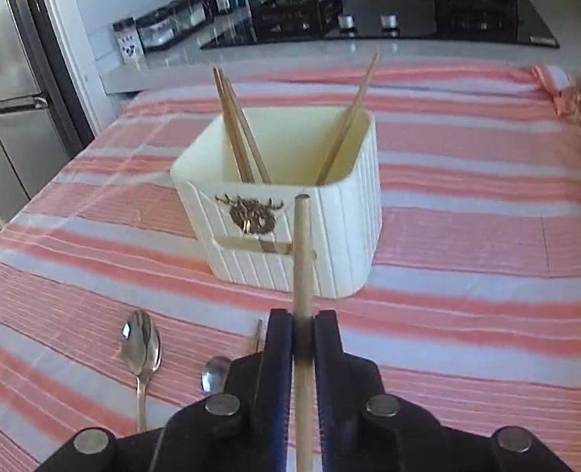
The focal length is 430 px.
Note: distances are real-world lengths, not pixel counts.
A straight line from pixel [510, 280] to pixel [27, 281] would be 553 mm long.
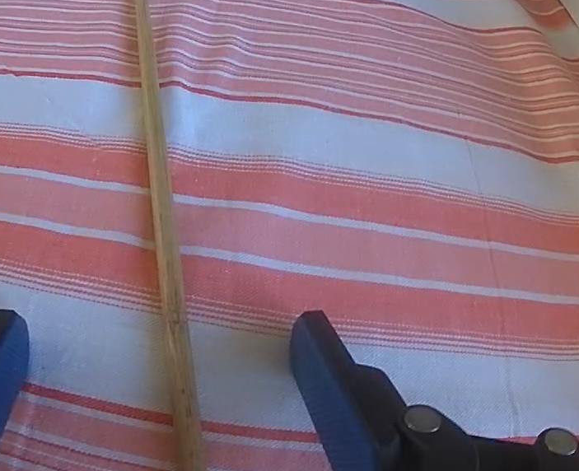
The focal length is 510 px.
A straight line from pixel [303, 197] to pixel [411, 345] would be 54 mm long.
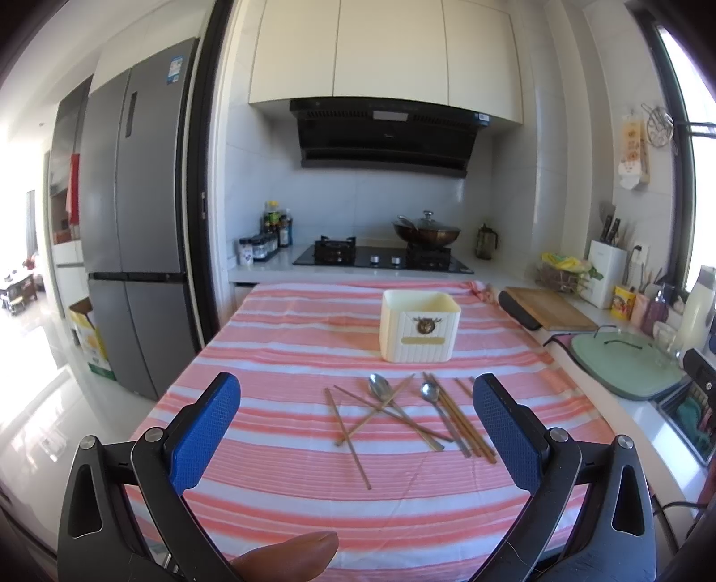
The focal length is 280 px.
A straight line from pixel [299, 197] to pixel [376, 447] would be 1378 mm long.
